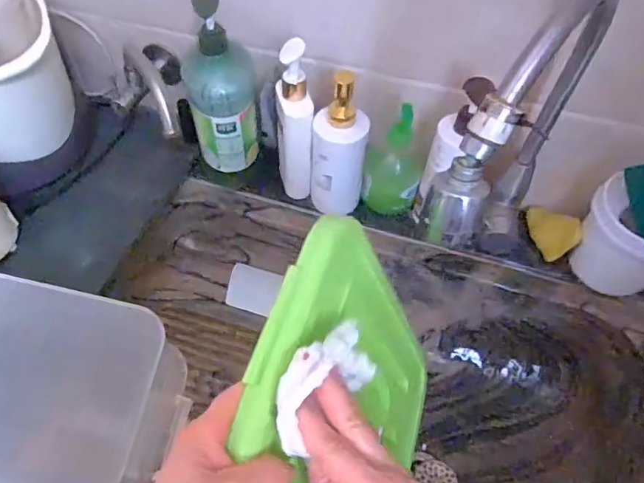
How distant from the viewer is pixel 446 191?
388 mm

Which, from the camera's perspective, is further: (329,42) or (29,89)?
(329,42)

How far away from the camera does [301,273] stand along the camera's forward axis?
1.038ft

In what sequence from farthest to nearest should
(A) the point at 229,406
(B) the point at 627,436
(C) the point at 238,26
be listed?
(C) the point at 238,26 > (B) the point at 627,436 > (A) the point at 229,406

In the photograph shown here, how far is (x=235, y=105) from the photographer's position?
62.8 centimetres

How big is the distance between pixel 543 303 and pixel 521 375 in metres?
0.119

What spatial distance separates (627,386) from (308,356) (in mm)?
559

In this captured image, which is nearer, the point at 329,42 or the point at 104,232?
the point at 104,232

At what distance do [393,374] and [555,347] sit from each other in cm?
36.0

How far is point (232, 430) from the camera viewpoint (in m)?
0.268

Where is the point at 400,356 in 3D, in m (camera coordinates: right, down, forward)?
(0.081, 0.119, 0.497)

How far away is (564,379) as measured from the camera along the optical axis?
709mm

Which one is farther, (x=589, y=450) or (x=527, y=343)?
(x=527, y=343)

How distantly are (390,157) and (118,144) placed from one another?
0.419 meters

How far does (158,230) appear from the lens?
751 mm

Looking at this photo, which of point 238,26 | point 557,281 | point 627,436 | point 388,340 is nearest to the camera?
point 388,340

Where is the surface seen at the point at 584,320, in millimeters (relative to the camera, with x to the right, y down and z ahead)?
(367, 112, 691)

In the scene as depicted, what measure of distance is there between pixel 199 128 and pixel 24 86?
0.760 feet

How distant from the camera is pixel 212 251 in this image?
30.65 inches

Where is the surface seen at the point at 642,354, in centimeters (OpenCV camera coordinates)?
(41.1, 14.5, 63.5)

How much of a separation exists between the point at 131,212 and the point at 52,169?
12.6 centimetres

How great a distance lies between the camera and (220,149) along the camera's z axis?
0.690 meters

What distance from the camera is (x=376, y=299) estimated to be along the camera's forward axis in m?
0.424
